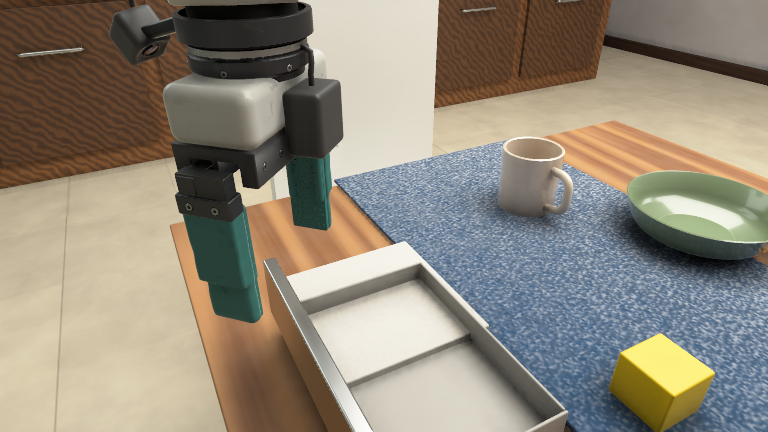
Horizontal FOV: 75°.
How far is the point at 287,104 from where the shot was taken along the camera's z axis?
26.0 centimetres

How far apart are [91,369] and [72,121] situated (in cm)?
143.5

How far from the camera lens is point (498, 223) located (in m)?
0.666

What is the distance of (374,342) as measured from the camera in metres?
0.474

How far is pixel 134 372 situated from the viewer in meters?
1.415

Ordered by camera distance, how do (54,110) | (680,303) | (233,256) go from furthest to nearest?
(54,110)
(680,303)
(233,256)

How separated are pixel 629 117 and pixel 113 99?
9.587 feet

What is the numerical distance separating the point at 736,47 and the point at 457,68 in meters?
2.357

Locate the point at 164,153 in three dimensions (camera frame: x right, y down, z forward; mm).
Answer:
(-1158, -330, 2655)

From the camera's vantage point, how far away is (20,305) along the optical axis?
65.54 inches

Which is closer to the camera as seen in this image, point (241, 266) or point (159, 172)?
point (241, 266)

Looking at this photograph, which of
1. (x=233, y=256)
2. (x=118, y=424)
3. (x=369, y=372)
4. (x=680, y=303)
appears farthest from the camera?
(x=118, y=424)

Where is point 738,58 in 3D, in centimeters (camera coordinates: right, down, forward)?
(273.1, -121.3, 387.6)

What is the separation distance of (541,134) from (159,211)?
207.4 cm

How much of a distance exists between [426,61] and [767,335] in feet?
2.964

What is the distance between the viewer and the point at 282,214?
703 millimetres

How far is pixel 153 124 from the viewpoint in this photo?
253.6 cm

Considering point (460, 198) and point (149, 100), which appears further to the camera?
point (149, 100)

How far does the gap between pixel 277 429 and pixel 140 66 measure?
2.420m

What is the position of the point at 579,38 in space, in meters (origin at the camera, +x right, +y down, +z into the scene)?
(1.394, -1.266, 3.588)

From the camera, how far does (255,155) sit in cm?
24.5

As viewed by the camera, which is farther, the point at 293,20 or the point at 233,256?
the point at 233,256

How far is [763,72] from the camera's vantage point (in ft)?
12.121
